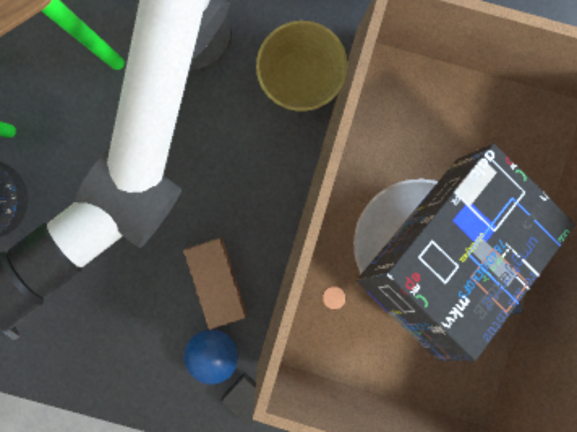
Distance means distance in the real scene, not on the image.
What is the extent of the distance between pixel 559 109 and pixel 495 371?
28.8 cm

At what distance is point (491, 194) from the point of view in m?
0.722

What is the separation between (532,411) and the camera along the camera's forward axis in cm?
78.3

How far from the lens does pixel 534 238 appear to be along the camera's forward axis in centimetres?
72.9

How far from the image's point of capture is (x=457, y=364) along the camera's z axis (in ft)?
2.924

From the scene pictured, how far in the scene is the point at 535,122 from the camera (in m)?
0.887

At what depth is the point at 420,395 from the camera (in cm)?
89.1

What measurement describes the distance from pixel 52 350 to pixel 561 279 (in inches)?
21.04

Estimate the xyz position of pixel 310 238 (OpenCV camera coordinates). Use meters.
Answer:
(0.017, 0.018, 0.668)

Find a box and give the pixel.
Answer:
(216,283)

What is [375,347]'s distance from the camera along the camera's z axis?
889 mm

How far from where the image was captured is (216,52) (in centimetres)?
84.7

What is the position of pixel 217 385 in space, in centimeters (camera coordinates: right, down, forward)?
(-7.7, 18.5, 89.0)

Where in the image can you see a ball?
(211, 356)

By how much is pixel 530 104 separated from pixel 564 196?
0.106 m
